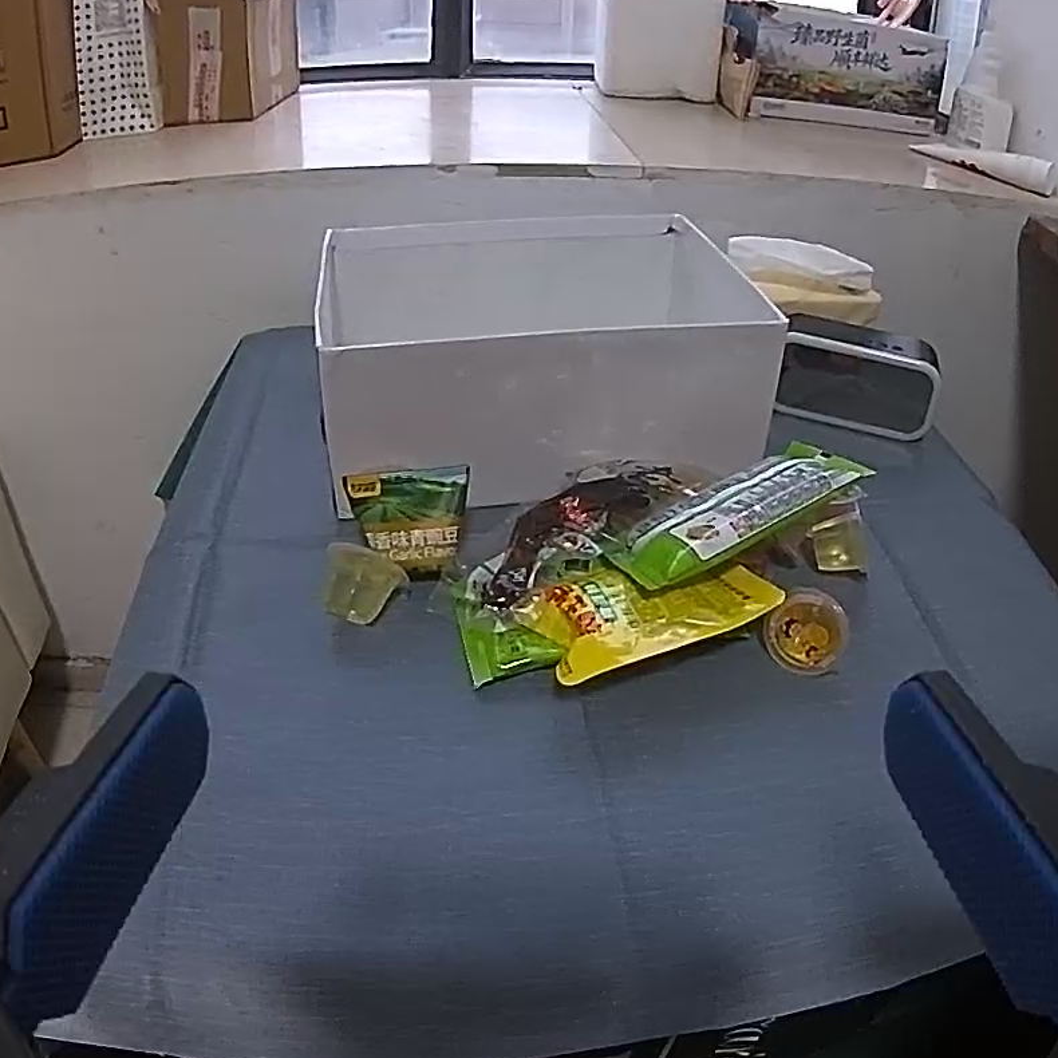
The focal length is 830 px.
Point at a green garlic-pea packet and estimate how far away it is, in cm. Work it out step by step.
Pixel: (411, 514)
Opposite edges: (357, 529), (464, 521)
Apparent size = sqrt((464 - 357)^2 + (529 - 521)^2) = 107 px
Physical size ≈ 6.0 cm
Distance from the camera = focal length * physical size / apparent size = 830 * 6.0 / 107 = 46.5 cm
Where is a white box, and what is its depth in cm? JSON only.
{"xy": [543, 370], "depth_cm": 47.2}
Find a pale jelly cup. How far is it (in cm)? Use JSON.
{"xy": [364, 584], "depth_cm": 42.3}
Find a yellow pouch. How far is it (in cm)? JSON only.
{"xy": [662, 627], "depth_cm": 39.3}
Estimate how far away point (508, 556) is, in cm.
44.1
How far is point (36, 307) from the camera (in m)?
0.738
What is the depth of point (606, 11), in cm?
100.4
